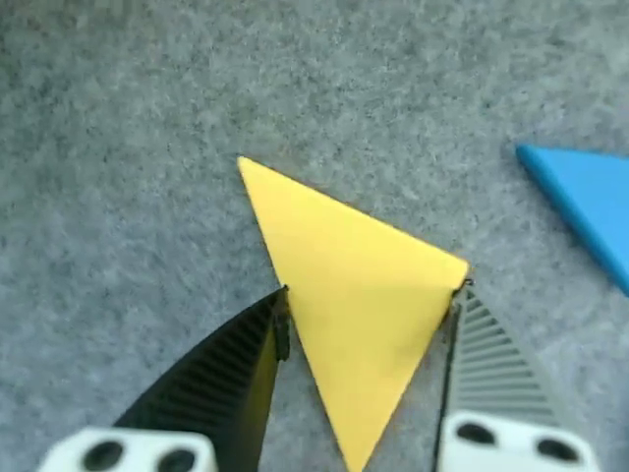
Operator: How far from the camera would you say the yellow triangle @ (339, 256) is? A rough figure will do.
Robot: 12 centimetres.
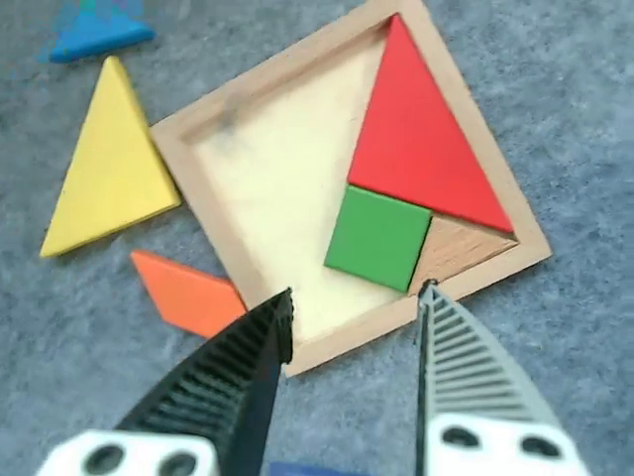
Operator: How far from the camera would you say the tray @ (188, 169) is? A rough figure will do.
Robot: 19 centimetres.
